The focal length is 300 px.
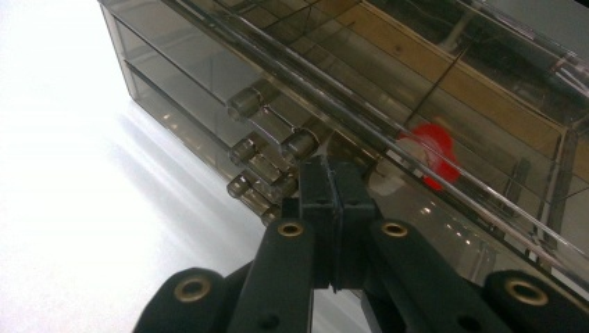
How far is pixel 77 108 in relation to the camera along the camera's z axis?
191 mm

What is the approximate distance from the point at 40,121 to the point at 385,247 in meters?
0.21

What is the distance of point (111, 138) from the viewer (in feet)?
0.61

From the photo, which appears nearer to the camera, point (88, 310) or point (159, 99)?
point (88, 310)

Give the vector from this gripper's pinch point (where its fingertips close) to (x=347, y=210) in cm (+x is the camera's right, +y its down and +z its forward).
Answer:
(0.4, 0.4, -3.8)

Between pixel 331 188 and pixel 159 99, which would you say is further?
pixel 159 99

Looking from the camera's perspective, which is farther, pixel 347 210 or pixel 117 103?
pixel 117 103

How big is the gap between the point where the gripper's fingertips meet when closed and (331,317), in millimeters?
86

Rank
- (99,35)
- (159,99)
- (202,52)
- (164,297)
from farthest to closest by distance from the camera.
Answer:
(99,35) > (159,99) > (202,52) > (164,297)

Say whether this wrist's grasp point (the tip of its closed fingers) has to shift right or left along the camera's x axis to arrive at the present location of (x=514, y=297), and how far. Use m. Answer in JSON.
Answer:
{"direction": "right", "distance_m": 0.030}

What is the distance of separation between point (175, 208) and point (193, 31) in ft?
0.34

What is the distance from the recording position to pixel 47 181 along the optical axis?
16.5 centimetres

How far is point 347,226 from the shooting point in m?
0.07

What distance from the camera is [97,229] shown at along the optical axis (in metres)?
0.16

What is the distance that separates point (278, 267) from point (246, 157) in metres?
0.07

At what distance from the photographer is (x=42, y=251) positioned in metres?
0.15

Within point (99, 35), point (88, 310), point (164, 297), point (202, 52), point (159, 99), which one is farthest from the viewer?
point (99, 35)

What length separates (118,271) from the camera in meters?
0.15

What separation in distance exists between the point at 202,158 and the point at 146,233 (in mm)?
53

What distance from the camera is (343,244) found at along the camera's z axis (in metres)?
0.08

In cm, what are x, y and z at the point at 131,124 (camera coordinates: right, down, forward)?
(-10.5, -2.7, 19.3)

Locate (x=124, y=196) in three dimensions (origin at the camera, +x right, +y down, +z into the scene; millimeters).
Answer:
(-95, 17, 169)

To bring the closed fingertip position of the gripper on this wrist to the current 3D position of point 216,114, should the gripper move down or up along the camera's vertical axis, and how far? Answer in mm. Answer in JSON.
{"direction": "up", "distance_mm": 32}

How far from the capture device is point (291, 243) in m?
0.07

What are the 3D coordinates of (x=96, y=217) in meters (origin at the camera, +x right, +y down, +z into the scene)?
(-0.105, 0.027, 0.160)

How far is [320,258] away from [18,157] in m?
0.19

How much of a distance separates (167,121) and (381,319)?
168mm
